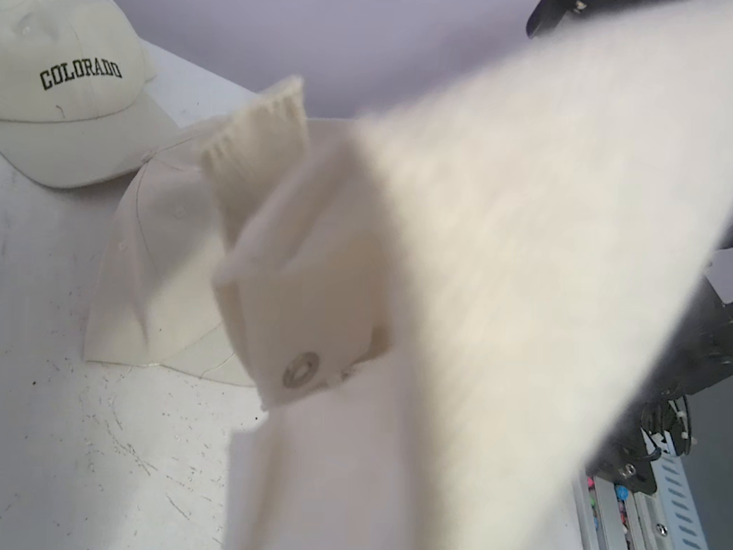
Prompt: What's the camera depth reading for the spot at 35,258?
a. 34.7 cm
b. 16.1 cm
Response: a

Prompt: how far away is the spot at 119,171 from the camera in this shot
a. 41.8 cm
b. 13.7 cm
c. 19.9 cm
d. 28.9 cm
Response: a

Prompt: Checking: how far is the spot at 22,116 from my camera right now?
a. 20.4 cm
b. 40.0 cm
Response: b

